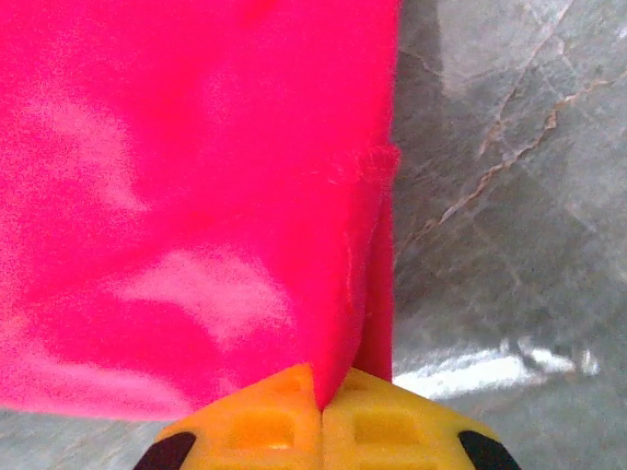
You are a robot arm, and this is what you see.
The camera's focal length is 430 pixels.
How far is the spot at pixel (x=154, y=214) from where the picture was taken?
about 12.9cm

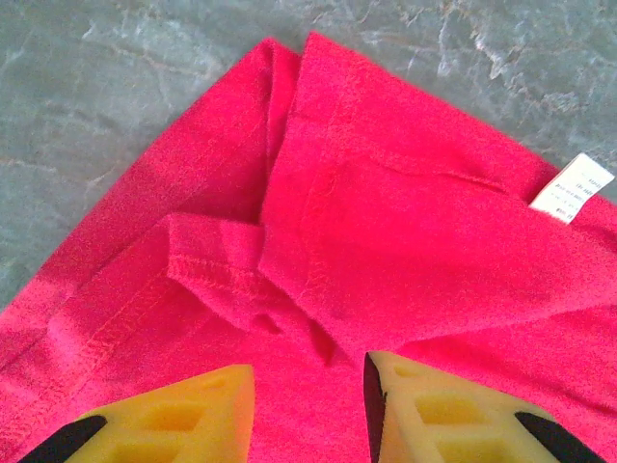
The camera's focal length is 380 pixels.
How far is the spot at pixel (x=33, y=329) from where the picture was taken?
about 12.4cm

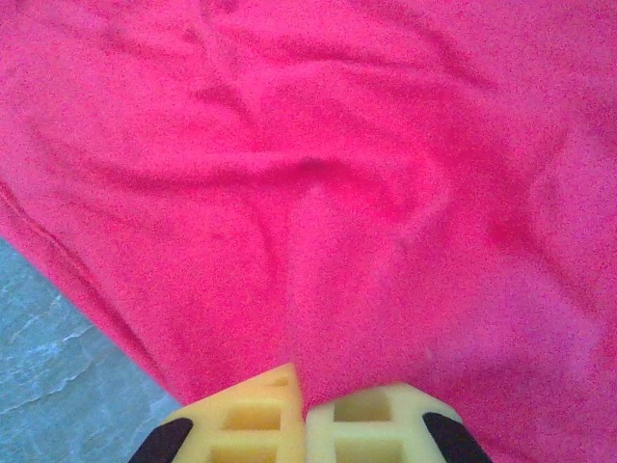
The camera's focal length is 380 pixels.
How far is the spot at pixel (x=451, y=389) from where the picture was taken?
about 16.4cm

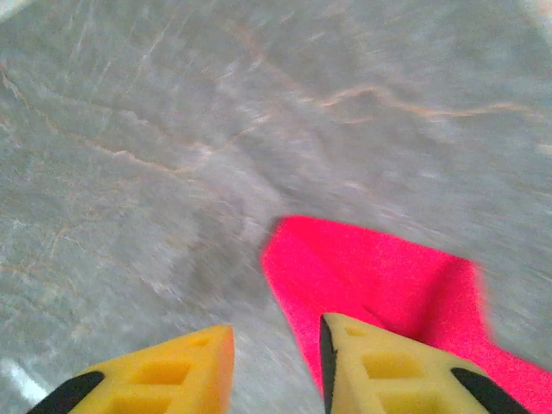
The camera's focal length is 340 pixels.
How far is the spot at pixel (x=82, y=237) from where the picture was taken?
about 18.4cm

